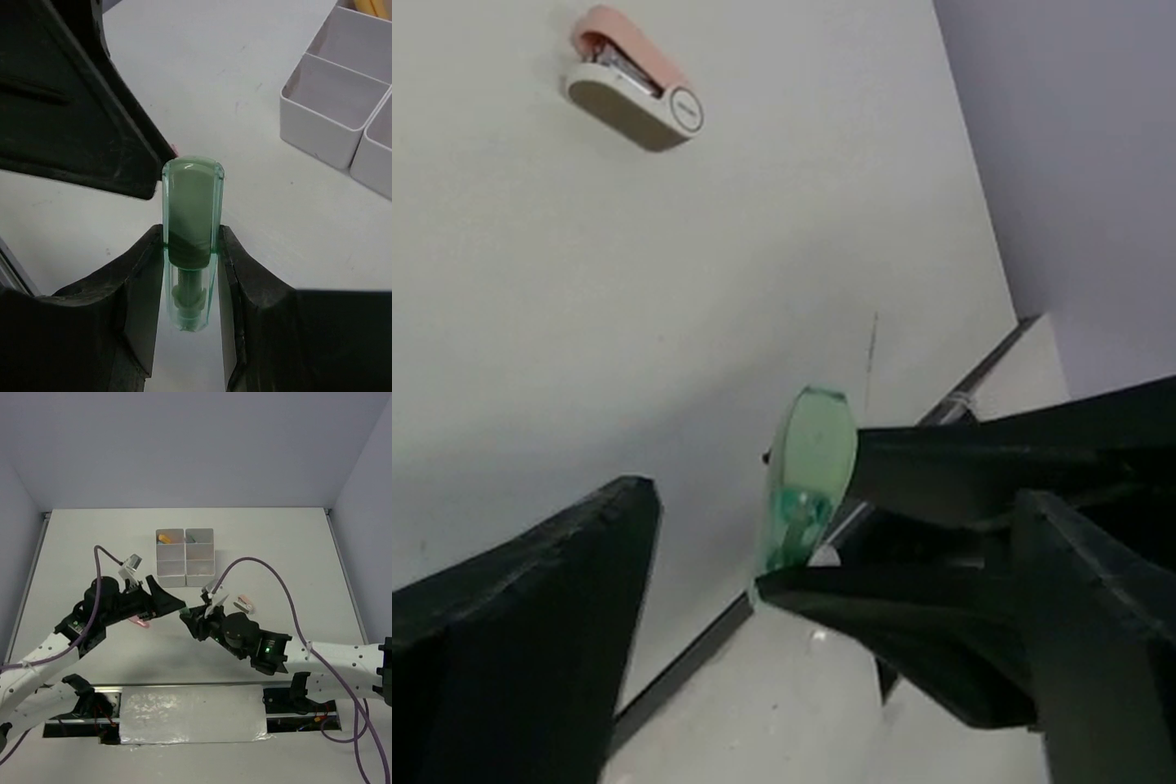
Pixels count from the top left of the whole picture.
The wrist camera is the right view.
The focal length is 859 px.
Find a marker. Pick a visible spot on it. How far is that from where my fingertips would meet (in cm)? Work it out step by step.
Where the fingertips would meet: pixel (827, 504), depth ≈ 14.9 cm
Marker: pixel (811, 478), depth ≈ 14.7 cm
Ahead = object depth - fingertip depth = 14.7 - 14.9 = -0.2 cm
Right of the fingertips ≈ -0.3 cm
Down from the fingertips ≈ -0.5 cm
Straight-line distance = √(ahead² + right² + down²) = √((-0.2)² + (-0.3)² + (-0.5)²) = 0.6 cm
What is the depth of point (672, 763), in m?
0.385
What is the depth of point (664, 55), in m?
0.427
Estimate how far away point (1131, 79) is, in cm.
67.4
